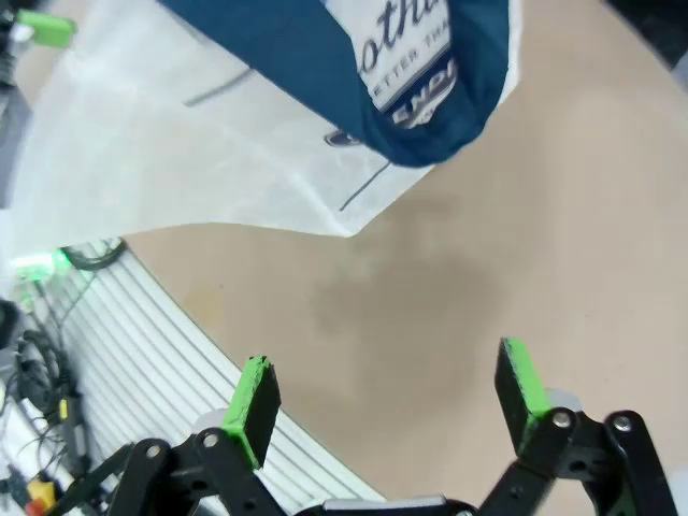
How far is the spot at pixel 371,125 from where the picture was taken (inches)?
7.5

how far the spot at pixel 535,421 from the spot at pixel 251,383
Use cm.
8.5

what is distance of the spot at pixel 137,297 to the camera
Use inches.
23.3

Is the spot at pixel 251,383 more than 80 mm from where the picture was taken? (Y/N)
Y.

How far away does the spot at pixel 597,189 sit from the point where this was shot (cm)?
33.8

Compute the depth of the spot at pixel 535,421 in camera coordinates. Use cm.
9.1

